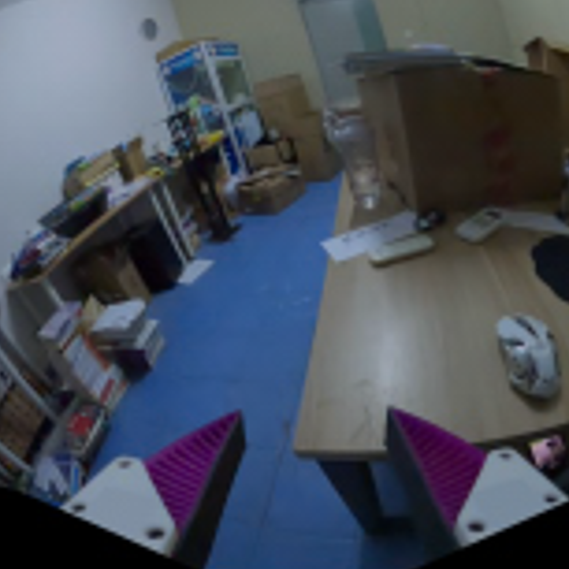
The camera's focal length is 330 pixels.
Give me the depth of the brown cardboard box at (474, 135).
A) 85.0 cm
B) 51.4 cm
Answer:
B)
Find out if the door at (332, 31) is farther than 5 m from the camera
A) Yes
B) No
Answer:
B)
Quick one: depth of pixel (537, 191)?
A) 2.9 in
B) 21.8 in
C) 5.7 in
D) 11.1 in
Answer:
B)
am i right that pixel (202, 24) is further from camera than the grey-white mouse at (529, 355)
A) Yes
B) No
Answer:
A)
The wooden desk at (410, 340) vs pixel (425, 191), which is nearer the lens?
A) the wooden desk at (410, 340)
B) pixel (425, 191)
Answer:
A)
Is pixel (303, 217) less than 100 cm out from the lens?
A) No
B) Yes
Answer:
A)
